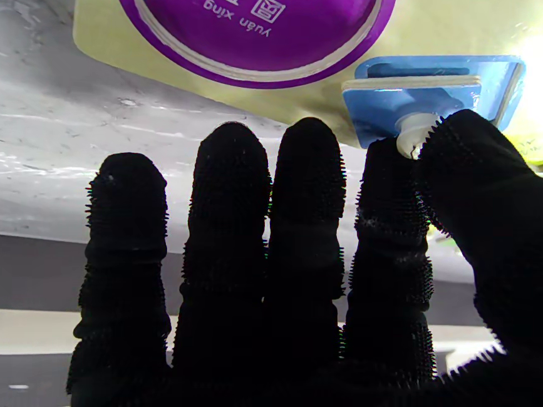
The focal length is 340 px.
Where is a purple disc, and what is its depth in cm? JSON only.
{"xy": [263, 20], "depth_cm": 6.9}
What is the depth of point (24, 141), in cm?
13.1
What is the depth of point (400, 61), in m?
0.08
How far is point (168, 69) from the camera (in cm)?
8.0
